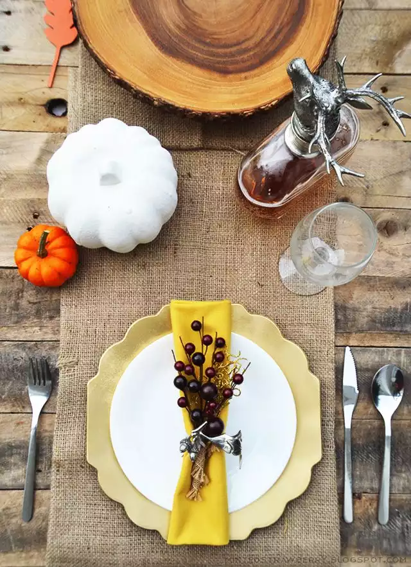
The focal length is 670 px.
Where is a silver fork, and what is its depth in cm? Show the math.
Pixel: (38, 403)
Endpoints: (26, 520), (42, 358)
Size in the image = √((42 − 26)² + (520 − 358)²) = 163 px
Actual size ≈ 22.8 cm
Distance from the camera = focal length × actual size ÷ size in the image = 670 × 22.8 ÷ 163 = 93.7 cm
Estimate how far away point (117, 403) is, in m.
0.891
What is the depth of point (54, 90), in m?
0.994
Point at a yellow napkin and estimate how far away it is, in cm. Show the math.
Pixel: (215, 492)
Endpoints: (200, 542), (201, 301)
Size in the image = √((201 − 200)² + (542 − 301)²) = 241 px
Actual size ≈ 31.6 cm
Distance from the camera = focal length × actual size ÷ size in the image = 670 × 31.6 ÷ 241 = 87.9 cm
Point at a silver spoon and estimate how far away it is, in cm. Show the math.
Pixel: (386, 409)
Endpoints: (384, 524), (389, 364)
Size in the image = √((389 − 384)² + (524 − 364)²) = 160 px
Actual size ≈ 22.9 cm
Distance from the camera = focal length × actual size ÷ size in the image = 670 × 22.9 ÷ 160 = 95.9 cm
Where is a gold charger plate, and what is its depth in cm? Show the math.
Pixel: (297, 458)
Endpoints: (88, 422), (320, 424)
Size in the image = √((320 − 88)² + (424 − 422)²) = 232 px
Actual size ≈ 31.1 cm
Distance from the camera = focal length × actual size ÷ size in the image = 670 × 31.1 ÷ 232 = 89.8 cm
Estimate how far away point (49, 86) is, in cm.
99.3
